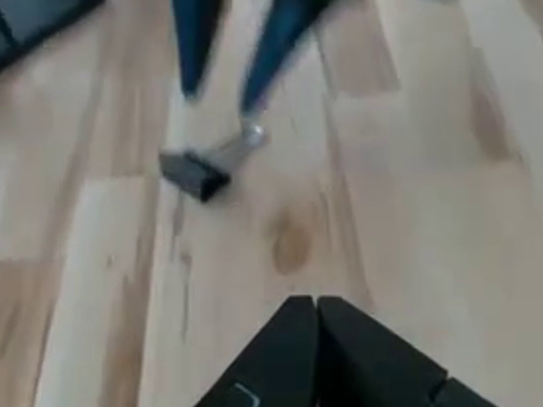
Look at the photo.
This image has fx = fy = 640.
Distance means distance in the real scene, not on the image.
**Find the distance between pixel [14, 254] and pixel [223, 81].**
Around 15.8 cm.

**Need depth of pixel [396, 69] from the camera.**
Around 37.4 cm.

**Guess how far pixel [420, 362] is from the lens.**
Around 7.8 cm.

